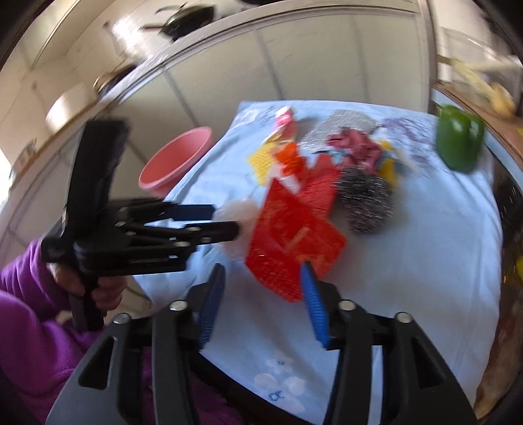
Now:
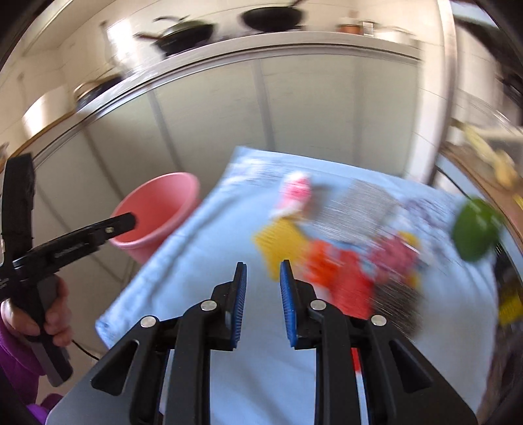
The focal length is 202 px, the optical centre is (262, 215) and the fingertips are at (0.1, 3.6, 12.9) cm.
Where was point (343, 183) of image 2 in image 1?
[326, 114]
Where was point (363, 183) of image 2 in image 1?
[344, 111]
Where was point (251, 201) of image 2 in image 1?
[249, 137]
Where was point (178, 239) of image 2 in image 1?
[190, 173]
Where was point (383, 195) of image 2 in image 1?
[363, 117]
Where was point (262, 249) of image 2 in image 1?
[255, 167]
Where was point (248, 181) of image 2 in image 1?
[247, 124]
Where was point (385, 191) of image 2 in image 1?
[365, 115]
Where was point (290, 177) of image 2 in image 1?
[278, 113]
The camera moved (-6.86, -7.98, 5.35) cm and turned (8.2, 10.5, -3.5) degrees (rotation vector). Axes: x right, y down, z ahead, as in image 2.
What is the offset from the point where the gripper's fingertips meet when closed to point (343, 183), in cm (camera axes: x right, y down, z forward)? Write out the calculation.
Same point in image 1: (326, 114)
Lens distortion: too large to triangulate
Estimated depth ~ 31.6 cm
Right of the camera ~ 13.5 cm
Down from the camera ~ -5.4 cm
From the fingertips = (right, down, depth) - fingertips = (13.5, -5.4, 31.6) - (0.1, 3.6, 12.9) = (13.4, -9.0, 18.7) cm
Between the fingers? no
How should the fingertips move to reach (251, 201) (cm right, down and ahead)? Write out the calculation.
Same point in image 1: (249, 137)
Lens distortion: too large to triangulate
Estimated depth ~ 33.2 cm
Right of the camera = (x - centre x) * depth / focal length = (251 - 262) * 33.2 / 202 = -1.8 cm
Down from the camera = (y - centre y) * depth / focal length = (201 - 215) * 33.2 / 202 = -2.3 cm
From the fingertips = (right, down, depth) - fingertips = (-1.8, -2.3, 33.2) - (0.1, 3.6, 12.9) = (-1.9, -5.9, 20.3) cm
Between the fingers? no
